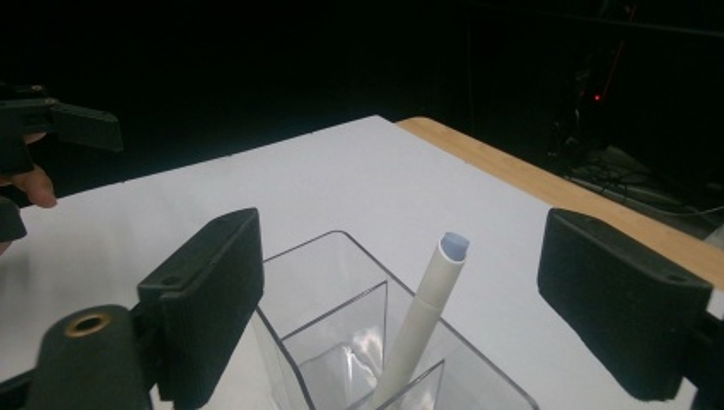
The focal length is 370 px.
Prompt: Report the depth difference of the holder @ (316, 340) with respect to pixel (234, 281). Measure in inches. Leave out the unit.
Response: 3.9

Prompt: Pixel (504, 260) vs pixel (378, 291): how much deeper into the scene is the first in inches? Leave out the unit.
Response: 6.2

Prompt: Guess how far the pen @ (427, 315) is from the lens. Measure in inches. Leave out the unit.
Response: 6.0

